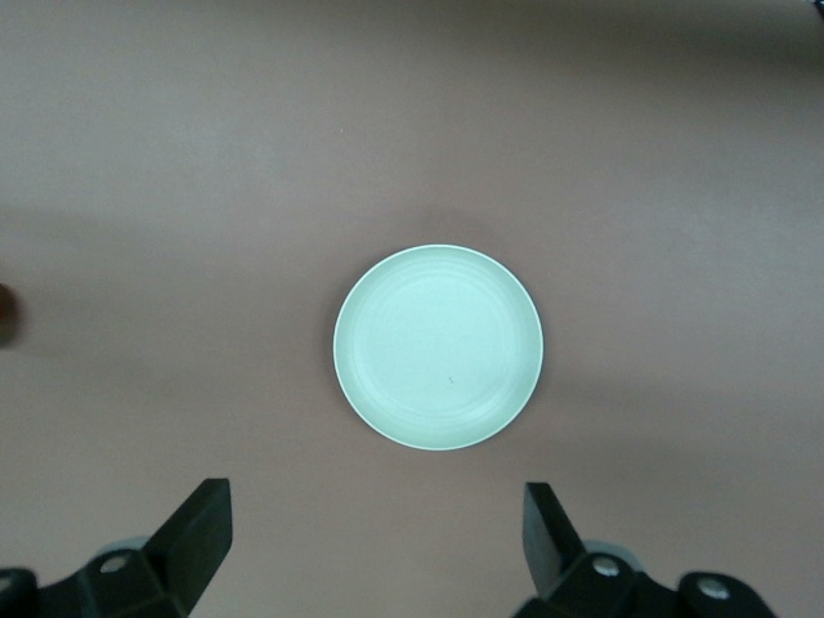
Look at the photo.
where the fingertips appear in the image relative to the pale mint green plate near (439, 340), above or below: Below
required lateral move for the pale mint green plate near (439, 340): Right
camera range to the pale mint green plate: 21.8 in
